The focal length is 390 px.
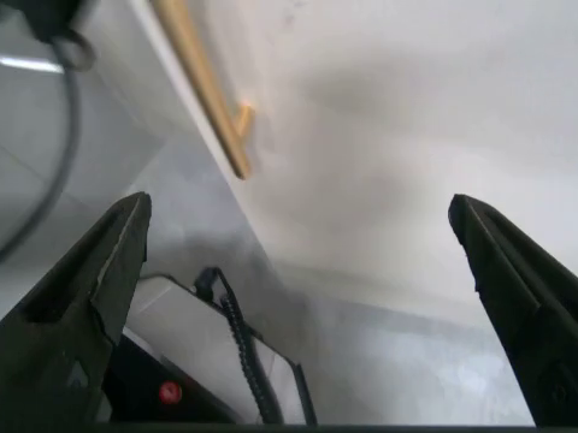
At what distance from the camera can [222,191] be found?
34.61 inches

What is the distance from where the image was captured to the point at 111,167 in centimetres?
85.3

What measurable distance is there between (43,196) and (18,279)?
19.5 cm

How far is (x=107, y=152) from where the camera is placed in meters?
0.813

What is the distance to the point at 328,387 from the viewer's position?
0.732 metres

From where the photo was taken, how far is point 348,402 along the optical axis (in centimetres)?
72.1

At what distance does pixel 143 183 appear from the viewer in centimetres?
91.9

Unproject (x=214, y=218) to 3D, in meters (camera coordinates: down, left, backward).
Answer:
(0.004, 0.164, -0.865)

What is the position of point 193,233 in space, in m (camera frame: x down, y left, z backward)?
(0.038, 0.211, -0.860)

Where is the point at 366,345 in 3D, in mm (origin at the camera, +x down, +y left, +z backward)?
(243, -145, -746)

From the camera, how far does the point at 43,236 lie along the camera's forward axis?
793mm

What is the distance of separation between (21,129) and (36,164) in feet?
0.268

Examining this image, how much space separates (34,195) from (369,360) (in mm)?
704

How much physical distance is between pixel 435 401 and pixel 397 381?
0.068m

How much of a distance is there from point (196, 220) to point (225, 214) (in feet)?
0.220

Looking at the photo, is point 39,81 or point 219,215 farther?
point 219,215

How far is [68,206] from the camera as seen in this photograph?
2.643 ft

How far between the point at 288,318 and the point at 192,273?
226mm

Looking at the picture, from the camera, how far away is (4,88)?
57.5 cm
